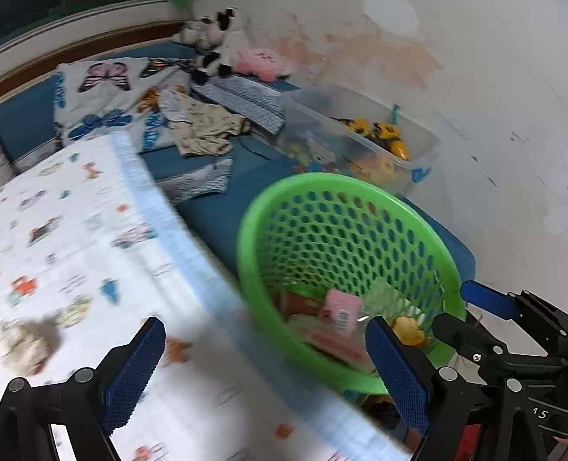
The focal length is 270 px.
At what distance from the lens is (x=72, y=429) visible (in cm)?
3.6

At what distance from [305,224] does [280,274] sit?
0.106 metres

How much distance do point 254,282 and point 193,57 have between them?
1.239 metres

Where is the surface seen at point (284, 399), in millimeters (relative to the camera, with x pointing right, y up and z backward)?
(3, -125, -173)

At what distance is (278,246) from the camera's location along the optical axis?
0.376 meters

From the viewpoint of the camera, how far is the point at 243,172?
0.837 metres

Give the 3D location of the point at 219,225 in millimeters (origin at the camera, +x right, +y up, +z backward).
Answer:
(-164, 13, -674)

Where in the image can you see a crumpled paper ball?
(19,344)

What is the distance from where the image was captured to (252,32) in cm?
99.2

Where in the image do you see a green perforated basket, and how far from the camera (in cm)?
[345, 194], 36.2 cm

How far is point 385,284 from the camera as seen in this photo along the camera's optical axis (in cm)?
40.0

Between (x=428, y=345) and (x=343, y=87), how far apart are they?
2.930 ft

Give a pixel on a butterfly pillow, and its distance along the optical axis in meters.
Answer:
(102,93), 0.748 meters

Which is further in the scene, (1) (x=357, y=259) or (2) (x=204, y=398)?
(1) (x=357, y=259)

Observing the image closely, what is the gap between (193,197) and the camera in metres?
0.727

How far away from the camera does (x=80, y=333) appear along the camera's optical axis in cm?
17.2

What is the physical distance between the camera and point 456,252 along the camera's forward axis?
0.741 meters

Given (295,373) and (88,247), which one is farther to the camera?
(88,247)

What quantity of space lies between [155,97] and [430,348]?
44.14 inches

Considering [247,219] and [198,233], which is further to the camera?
[198,233]
